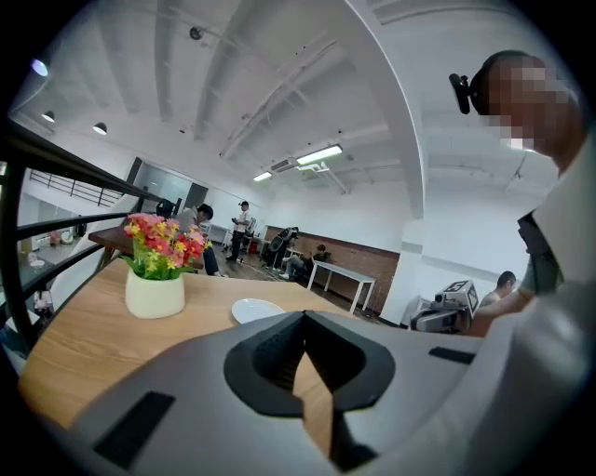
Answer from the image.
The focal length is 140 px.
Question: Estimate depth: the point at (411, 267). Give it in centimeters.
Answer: 231.1 cm

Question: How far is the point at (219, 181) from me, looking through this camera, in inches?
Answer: 203.4 in

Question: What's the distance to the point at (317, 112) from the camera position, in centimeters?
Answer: 216.9 cm

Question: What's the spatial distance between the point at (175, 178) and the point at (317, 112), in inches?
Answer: 249.7 in

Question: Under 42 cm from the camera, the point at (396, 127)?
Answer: nope

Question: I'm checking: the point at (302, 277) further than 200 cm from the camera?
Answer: yep

